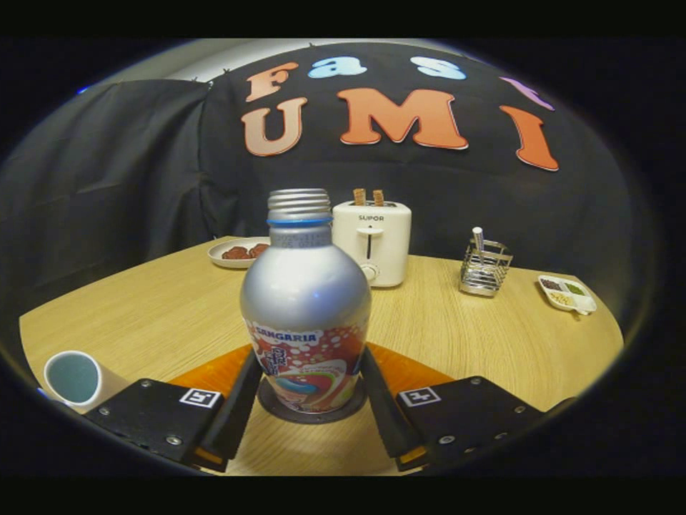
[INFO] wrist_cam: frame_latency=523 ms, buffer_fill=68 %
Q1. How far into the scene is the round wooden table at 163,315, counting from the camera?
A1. 286 mm from the camera.

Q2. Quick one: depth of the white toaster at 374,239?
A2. I'd say 395 mm.

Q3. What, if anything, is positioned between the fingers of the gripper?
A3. A silver bottle with a colourful label

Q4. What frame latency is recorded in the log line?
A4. 523 ms

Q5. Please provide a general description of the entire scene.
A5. A light wooden table holds a silver bottle on a dark round coaster, a white toaster with bread in its slots, a metal wire rack, a divided dish, a plate of reddish-brown food and a cup lying on its side. Two black and orange gripper fingers reach in from the near edge. Behind the table, a black curtain displays large colourful letters reading "Fast UMI".

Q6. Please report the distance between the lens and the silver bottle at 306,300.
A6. It's roughly 90 mm from the lens.

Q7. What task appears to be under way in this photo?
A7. Picking up or placing a bottle

